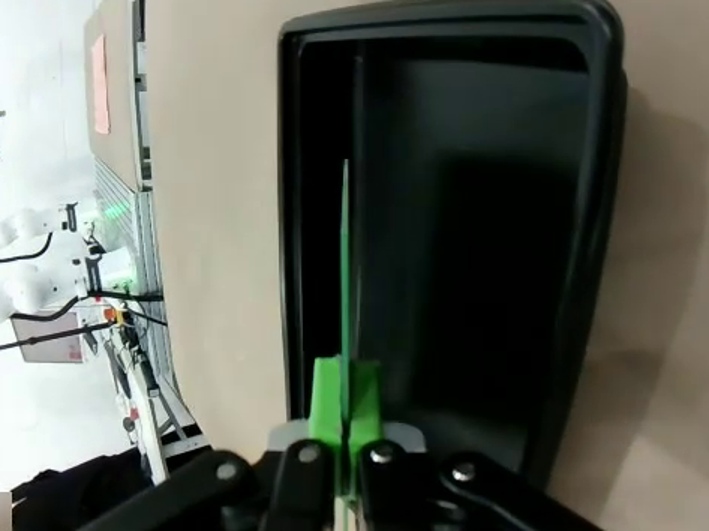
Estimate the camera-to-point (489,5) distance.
Point (489,5) sits about 0.10 metres away.

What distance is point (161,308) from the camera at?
Depth: 1.55 metres.

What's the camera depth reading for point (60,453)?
About 2.74 metres from the camera.

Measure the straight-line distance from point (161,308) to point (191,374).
Around 1.08 metres.

